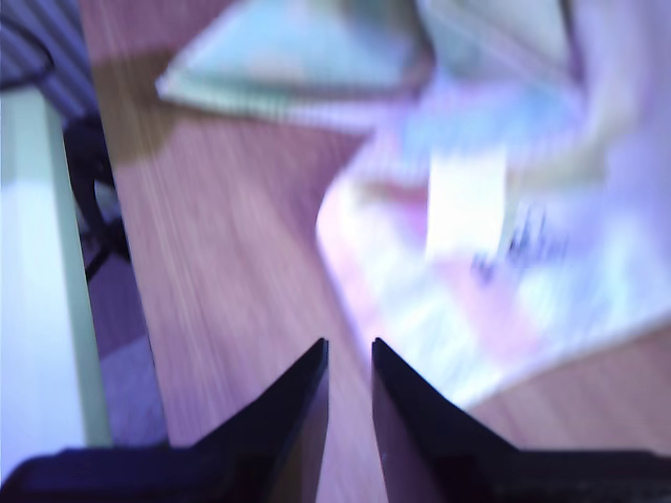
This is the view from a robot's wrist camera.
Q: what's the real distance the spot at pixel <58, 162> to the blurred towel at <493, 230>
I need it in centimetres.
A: 28.2 centimetres
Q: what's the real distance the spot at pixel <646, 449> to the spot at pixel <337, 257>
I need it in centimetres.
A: 13.6 centimetres
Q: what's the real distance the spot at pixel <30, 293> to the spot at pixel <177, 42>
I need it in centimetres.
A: 20.0 centimetres
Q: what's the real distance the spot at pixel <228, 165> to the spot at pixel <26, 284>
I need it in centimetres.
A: 12.3 centimetres
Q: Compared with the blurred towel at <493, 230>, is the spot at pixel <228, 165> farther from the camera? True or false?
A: true
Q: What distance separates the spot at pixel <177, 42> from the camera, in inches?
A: 13.4 inches
